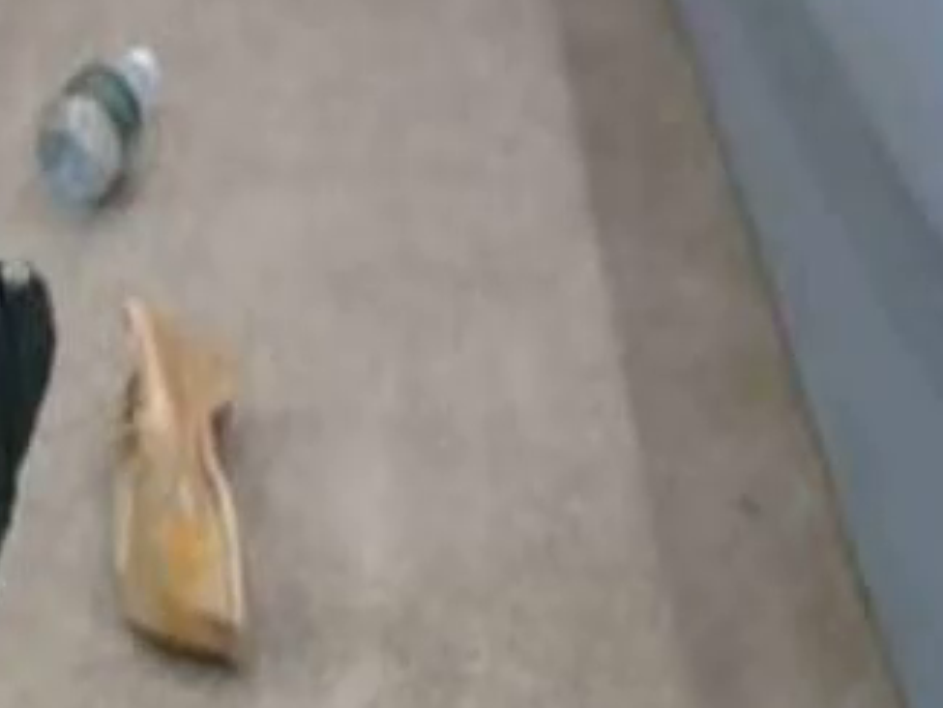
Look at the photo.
(1) How wide is the small bottle from the gripper's point of view in cm? Just the number.
Solution: 7.6
(2) Measure the straight-line distance from the small bottle to the tan wrapper. Measure in cm. Just the number.
Solution: 36.1
